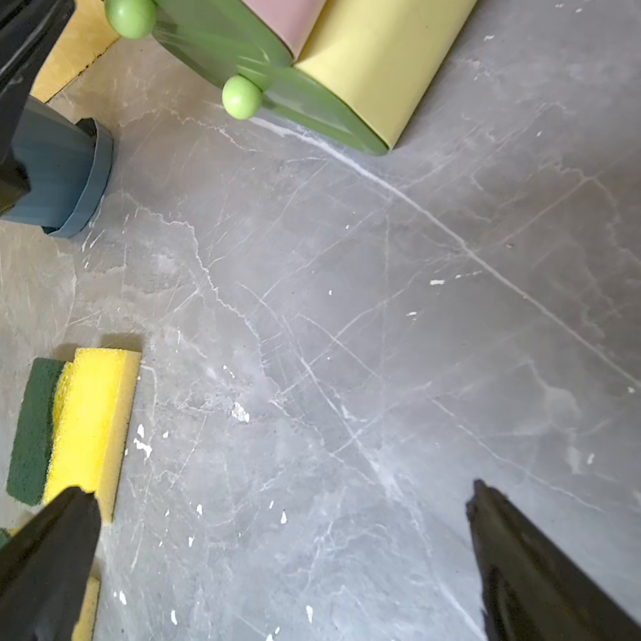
1. If you push the pale sponge seen at (92, 403) toward the centre of the photo, on which side of it are you, right or left?
left
2. After a 180-degree roll of the camera about its lens axis, is the round light green knob seen at (241, 94) pictured to the right or left of the pale sponge seen at (92, 403)?
left
